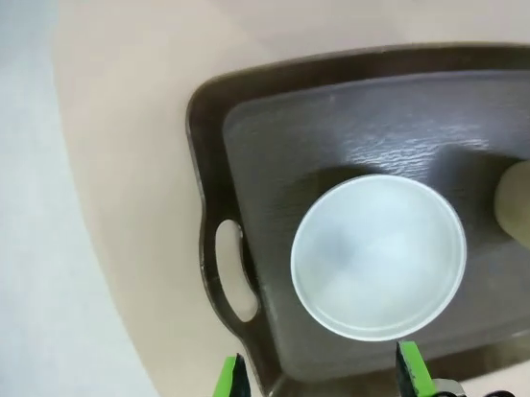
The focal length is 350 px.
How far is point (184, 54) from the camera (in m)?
0.229
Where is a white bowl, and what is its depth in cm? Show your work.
Pixel: (379, 246)
Opposite edges: (378, 175), (378, 340)
Apparent span = 340 - 175 = 165 px
Real span ≈ 12.8 cm
Depth = focal length · real span / apparent span = 350 · 12.8 / 165 = 27.2 cm
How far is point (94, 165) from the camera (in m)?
0.246
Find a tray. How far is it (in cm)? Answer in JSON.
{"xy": [444, 117], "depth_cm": 25.7}
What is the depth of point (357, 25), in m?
0.234
